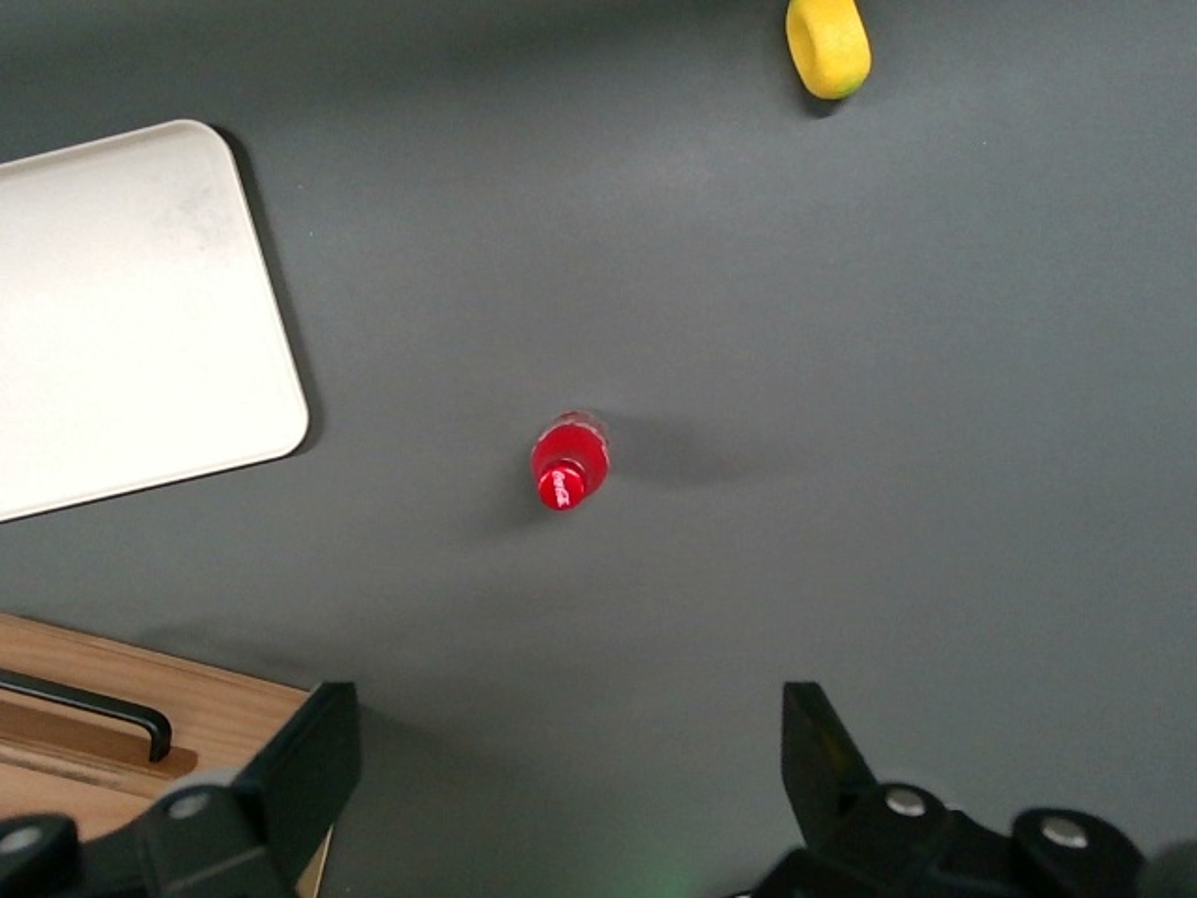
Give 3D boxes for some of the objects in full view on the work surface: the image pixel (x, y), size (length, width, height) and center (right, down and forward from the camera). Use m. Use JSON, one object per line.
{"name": "red bottle", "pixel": [571, 457], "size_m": [0.047, 0.039, 0.181], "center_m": [-0.018, 0.001, 0.512]}

